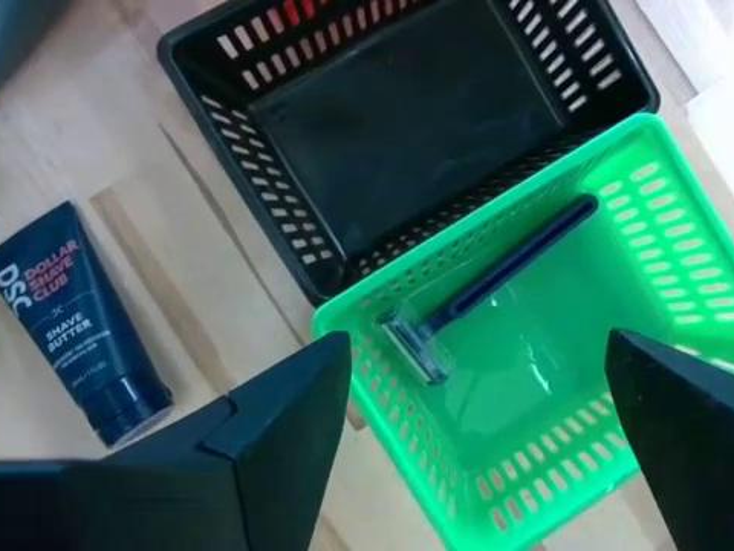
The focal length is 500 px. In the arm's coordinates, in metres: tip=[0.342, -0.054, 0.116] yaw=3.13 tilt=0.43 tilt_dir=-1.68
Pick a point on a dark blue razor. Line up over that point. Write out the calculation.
Dark blue razor: at (482, 283)
Going straight down, the gripper lands at: (454, 334)
Error right in the image ≈ 0.012 m
Error up in the image ≈ 0.023 m
Image right, in the arm's axes = (cos(yaw), sin(yaw)) = (cos(3.13), sin(3.13)) = (-1.000, 0.012)
Image up, in the arm's axes = (-sin(yaw), cos(yaw)) = (-0.012, -1.000)
Move = error right × image right + error up × image up = 0.012 × (-1.000, 0.012) + 0.023 × (-0.012, -1.000) = (-0.012, -0.023) m
Goal = tip + move = (0.342, -0.054) + (-0.012, -0.023) = (0.330, -0.077) m
Distance to move = √((-0.012)² + (-0.023)²) = 0.026 m
Lined up to begin with (within 0.02 m)? 0.026 ≥ 0.02, so no
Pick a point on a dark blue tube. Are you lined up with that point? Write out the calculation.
Dark blue tube: at (69, 320)
Going straight down, the gripper lands at: (454, 334)
Error right in the image ≈ -0.163 m
Error up in the image ≈ 0.006 m
Image right, in the arm's axes = (cos(yaw), sin(yaw)) = (cos(3.13), sin(3.13)) = (-1.000, 0.012)
Image up, in the arm's axes = (-sin(yaw), cos(yaw)) = (-0.012, -1.000)
Move = error right × image right + error up × image up = -0.163 × (-1.000, 0.012) + 0.006 × (-0.012, -1.000) = (0.163, -0.008) m
Goal = tip + move = (0.342, -0.054) + (0.163, -0.008) = (0.505, -0.062) m
Distance to move = √(0.163² + (-0.008)²) = 0.163 m
Lined up (within 0.02 m)? 0.163 ≥ 0.02, so no
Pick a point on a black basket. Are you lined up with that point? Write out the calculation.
Black basket: at (217, 92)
Going straight down, the gripper lands at: (454, 334)
Error right in the image ≈ -0.098 m
Error up in the image ≈ 0.098 m
Image right, in the arm's axes = (cos(yaw), sin(yaw)) = (cos(3.13), sin(3.13)) = (-1.000, 0.012)
Image up, in the arm's axes = (-sin(yaw), cos(yaw)) = (-0.012, -1.000)
Move = error right × image right + error up × image up = -0.098 × (-1.000, 0.012) + 0.098 × (-0.012, -1.000) = (0.097, -0.099) m
Goal = tip + move = (0.342, -0.054) + (0.097, -0.099) = (0.439, -0.153) m
Distance to move = √(0.097² + (-0.099)²) = 0.139 m
Lined up (within 0.02 m)? 0.139 ≥ 0.02, so no
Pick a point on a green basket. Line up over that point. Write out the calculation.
Green basket: at (707, 276)
Going straight down, the gripper lands at: (454, 334)
Error right in the image ≈ 0.105 m
Error up in the image ≈ 0.025 m
Image right, in the arm's axes = (cos(yaw), sin(yaw)) = (cos(3.13), sin(3.13)) = (-1.000, 0.012)
Image up, in the arm's axes = (-sin(yaw), cos(yaw)) = (-0.012, -1.000)
Move = error right × image right + error up × image up = 0.105 × (-1.000, 0.012) + 0.025 × (-0.012, -1.000) = (-0.105, -0.024) m
Goal = tip + move = (0.342, -0.054) + (-0.105, -0.024) = (0.237, -0.078) m
Distance to move = √((-0.105)² + (-0.024)²) = 0.108 m
Lined up to begin with (within 0.02 m)? 0.108 ≥ 0.02, so no
